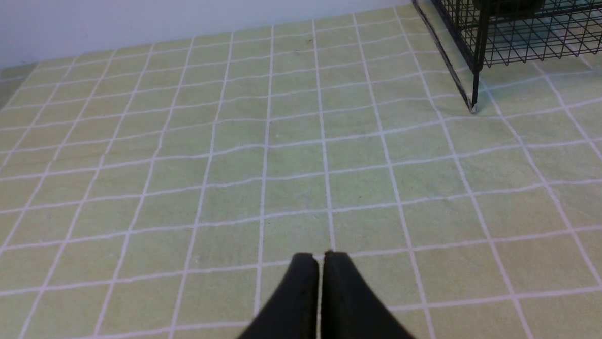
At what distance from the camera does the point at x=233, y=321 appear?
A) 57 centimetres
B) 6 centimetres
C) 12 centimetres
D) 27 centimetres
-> D
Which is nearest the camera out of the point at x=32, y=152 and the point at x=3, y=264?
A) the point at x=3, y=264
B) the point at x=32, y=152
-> A
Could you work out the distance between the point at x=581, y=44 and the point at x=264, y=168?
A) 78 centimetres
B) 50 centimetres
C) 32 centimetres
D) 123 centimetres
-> C
